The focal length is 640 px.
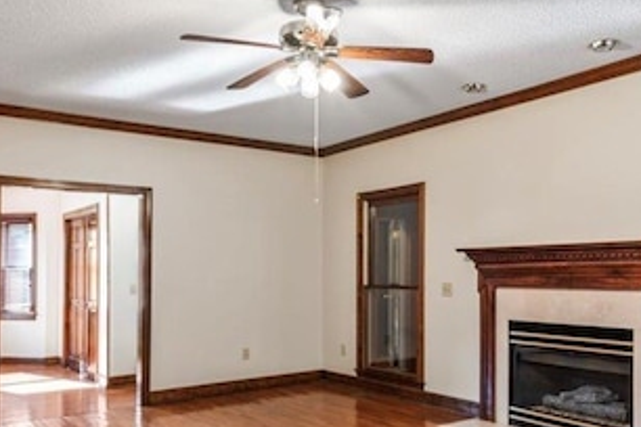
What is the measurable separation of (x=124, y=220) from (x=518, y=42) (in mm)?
4774

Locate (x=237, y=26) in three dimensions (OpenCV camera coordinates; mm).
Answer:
(-456, -1042, 3697)

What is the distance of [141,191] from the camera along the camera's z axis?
6.10 meters

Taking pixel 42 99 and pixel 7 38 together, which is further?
pixel 42 99

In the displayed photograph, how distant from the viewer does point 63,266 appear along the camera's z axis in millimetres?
8499

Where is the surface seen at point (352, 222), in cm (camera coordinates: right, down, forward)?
(36, 12, 678)

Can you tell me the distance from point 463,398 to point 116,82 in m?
3.76

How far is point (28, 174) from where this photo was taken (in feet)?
18.2

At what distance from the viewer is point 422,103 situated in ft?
17.6

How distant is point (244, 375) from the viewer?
6.54m

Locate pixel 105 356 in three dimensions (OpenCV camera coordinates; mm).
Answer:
(-2332, 1585, 6964)

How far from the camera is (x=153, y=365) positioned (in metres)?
5.97

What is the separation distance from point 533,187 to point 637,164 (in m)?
0.85

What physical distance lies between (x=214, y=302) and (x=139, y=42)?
3116 mm

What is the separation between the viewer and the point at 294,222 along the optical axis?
23.1ft

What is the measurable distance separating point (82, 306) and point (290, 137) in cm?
348

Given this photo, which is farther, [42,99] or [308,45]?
[42,99]

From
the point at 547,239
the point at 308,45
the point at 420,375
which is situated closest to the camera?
the point at 308,45

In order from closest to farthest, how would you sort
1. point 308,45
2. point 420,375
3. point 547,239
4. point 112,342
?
1. point 308,45
2. point 547,239
3. point 420,375
4. point 112,342

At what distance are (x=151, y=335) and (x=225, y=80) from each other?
2.63 metres

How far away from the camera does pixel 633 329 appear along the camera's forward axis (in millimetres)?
4031

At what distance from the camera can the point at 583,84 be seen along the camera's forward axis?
4.54 m

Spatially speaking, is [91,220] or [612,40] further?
[91,220]
